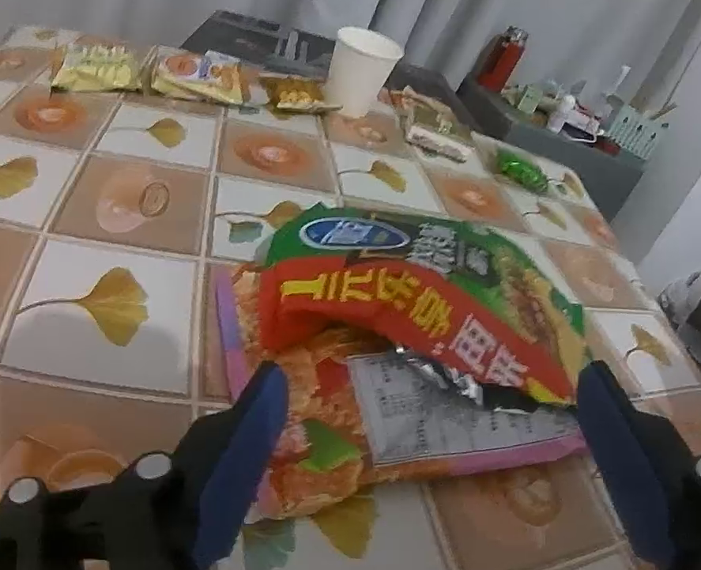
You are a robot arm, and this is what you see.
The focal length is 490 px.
Could you tell me how far apart the spot at (637,139) and the spot at (591,235) really are? Measure in centimetres. Reply in plain English.
Just about 101.1 cm.

Locate a green packet with one point. If something is missing from the image, reply "absent".
(521,169)

